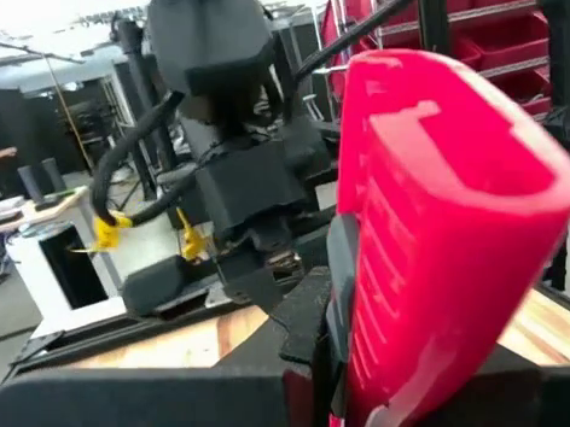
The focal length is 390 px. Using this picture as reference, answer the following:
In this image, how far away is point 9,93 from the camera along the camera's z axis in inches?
130.46

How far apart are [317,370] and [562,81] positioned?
73.9 cm

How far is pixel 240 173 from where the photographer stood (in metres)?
0.205

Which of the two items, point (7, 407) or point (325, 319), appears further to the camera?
point (325, 319)

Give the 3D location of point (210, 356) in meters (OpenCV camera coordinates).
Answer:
(-0.097, 0.190, 0.524)

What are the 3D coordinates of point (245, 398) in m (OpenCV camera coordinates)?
(-0.003, 0.017, 0.035)

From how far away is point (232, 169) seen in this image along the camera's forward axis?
0.205m

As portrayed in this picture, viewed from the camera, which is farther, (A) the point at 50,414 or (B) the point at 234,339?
(B) the point at 234,339

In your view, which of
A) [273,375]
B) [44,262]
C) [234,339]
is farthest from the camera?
[44,262]

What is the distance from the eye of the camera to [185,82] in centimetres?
18.1

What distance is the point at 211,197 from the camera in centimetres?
20.9

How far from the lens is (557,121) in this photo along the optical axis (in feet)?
2.084

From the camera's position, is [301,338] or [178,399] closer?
[178,399]

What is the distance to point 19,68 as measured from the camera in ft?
10.922

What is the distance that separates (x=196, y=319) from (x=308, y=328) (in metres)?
0.577

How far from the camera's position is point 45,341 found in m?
0.620

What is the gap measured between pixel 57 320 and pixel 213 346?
12.23 inches

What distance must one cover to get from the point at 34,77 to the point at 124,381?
13.327ft

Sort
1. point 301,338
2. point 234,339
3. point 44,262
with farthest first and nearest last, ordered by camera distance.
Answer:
point 44,262
point 234,339
point 301,338

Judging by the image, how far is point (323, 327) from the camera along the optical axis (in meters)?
0.072

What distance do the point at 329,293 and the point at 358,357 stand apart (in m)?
0.023

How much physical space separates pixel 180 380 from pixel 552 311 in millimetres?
534

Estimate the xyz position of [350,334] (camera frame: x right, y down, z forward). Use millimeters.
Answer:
(12, 22, 71)
